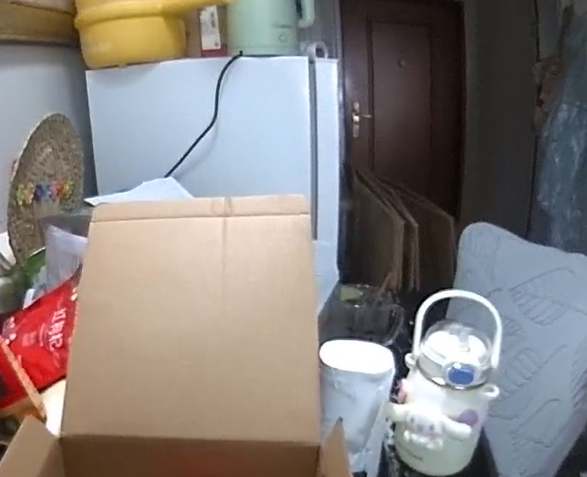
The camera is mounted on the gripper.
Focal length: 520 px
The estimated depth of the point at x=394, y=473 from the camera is 21 in.
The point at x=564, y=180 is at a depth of 75 in.
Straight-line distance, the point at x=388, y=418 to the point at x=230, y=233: 10 in.
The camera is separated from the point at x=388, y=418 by 20 in.
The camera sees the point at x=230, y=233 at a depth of 20 in.
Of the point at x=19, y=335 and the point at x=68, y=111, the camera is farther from the point at x=68, y=111.
